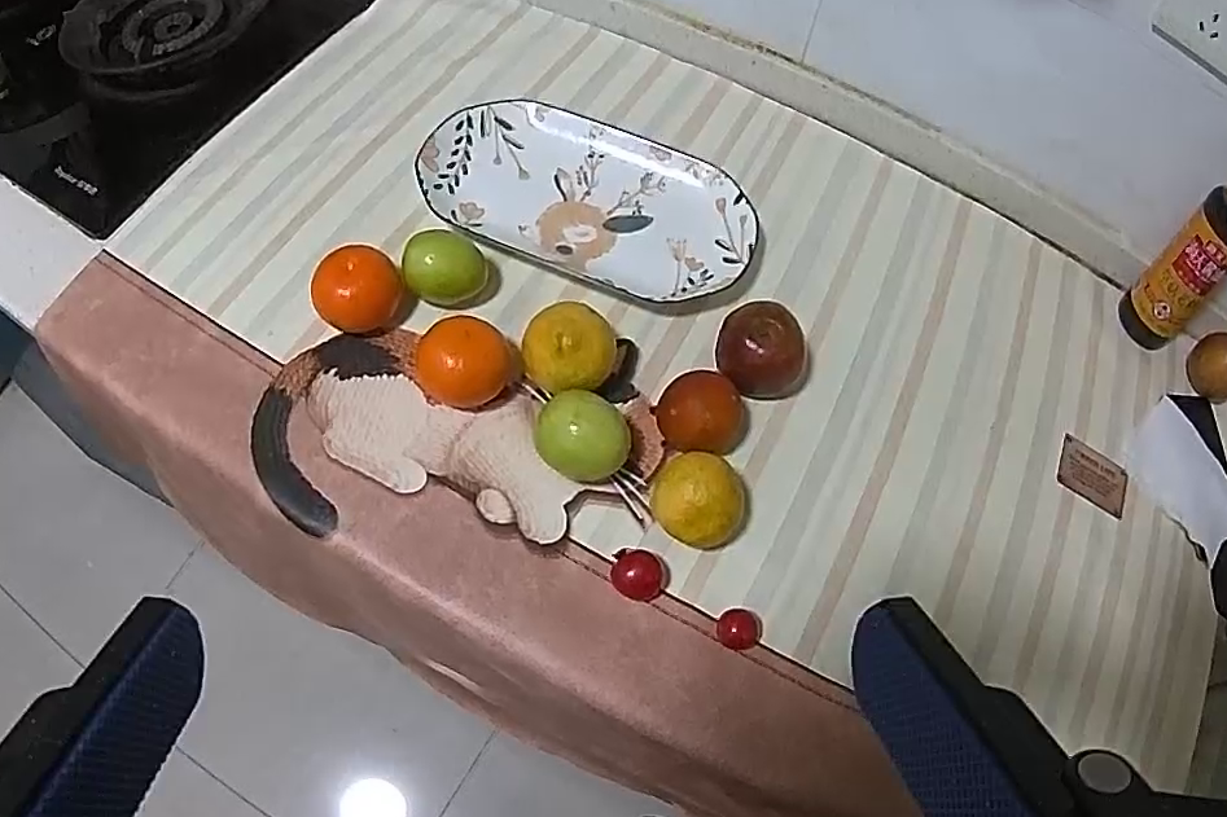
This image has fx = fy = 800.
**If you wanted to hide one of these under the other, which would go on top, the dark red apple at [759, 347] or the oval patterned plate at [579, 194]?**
the oval patterned plate

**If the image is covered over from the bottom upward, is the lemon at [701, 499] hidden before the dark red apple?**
yes

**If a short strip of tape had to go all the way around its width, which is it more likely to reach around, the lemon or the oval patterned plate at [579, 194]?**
the lemon

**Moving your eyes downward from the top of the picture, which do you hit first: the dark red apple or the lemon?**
the dark red apple

